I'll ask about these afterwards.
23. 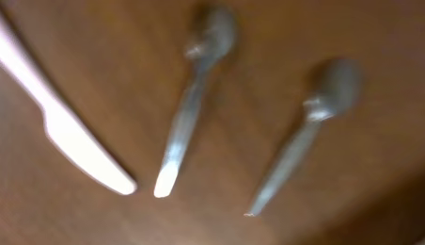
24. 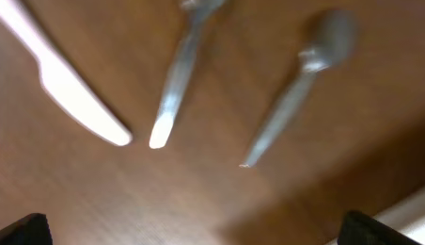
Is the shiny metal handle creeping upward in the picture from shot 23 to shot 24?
Yes.
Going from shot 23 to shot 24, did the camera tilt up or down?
Down.
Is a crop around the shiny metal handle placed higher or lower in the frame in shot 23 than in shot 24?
Lower.
